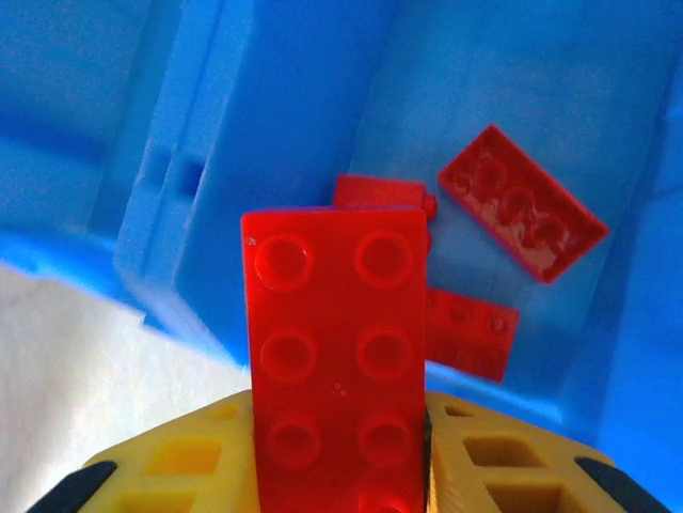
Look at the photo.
- depth at the blue tray located at [202, 203] (inches): 4.5
- depth at point [573, 206] (inches): 6.5
- depth at the red brick located at [335, 342] (inches): 2.9
- depth at point [232, 346] (inches): 6.0
